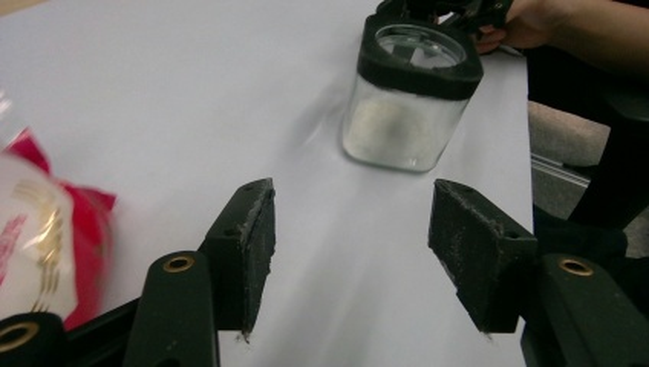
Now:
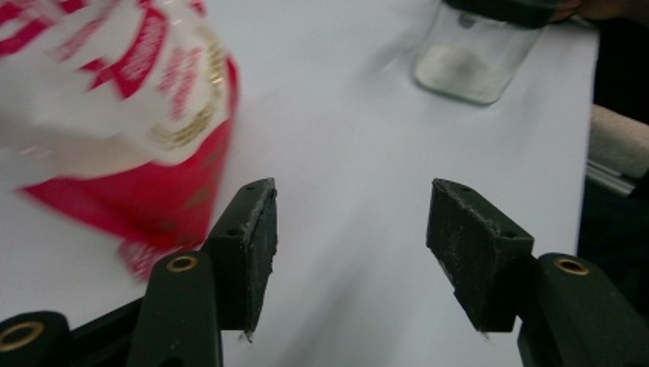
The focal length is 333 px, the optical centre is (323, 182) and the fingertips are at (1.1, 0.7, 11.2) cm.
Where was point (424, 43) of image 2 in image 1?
[349, 110]
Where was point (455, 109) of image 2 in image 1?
[391, 180]
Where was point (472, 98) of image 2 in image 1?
[408, 168]
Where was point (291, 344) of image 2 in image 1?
out of view
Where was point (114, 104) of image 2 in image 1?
out of view
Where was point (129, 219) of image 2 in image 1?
out of view
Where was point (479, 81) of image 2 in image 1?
[413, 148]
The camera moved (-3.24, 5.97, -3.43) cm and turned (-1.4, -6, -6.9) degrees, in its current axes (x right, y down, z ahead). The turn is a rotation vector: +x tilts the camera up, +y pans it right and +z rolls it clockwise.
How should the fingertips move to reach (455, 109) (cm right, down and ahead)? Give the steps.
Same point in image 1: (391, 180)
Lens distortion: small
With the camera's turn undone = (391, 180) rotated by (1.4, 6, 6.9) degrees = (428, 182)
Disparity in y = 182 − 109 = 73 px
Pixels from centre = 182 − 182 = 0 px
Depth = (focal length × move down − pixels from centre × move ahead) / disparity = (333 × 5.97 − 0 × (-3.43)) / 73 = (1988.01 − 0) / 73 = 1988.01 / 73 = 27.2 cm
Right of the camera = (x − centre x) × depth / focal length = (455 − 323) × 27.2 / 333 = 10.8 cm
Down from the camera = (y − centre y) × depth / focal length = (109 − 182) × 27.2 / 333 = -6.0 cm
Offset = (right, down, depth) − fingertips = (10.8, -6.0, 27.2) − (1.1, 0.7, 11.2) = (9.7, -6.7, 16.0) cm
Between the fingers? no
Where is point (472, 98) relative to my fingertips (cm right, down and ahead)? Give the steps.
Same point in image 1: (408, 168)
Lens distortion: small
With the camera's turn undone = (408, 168) rotated by (1.4, 6, 6.9) degrees = (448, 172)
Disparity in y = 172 − 98 = 74 px
Pixels from centre = 172 − 182 = -10 px
Depth = (focal length × move down − pixels from centre × move ahead) / disparity = (333 × 5.97 − (-10) × (-3.43)) / 74 = (1988.01 − 34.3) / 74 = 1953.71 / 74 = 26.4 cm
Right of the camera ≈ 12.0 cm
Down from the camera ≈ -6.8 cm
Offset = (right, down, depth) − fingertips = (12.0, -6.8, 26.4) − (1.1, 0.7, 11.2) = (10.9, -7.5, 15.2) cm
Between the fingers? no
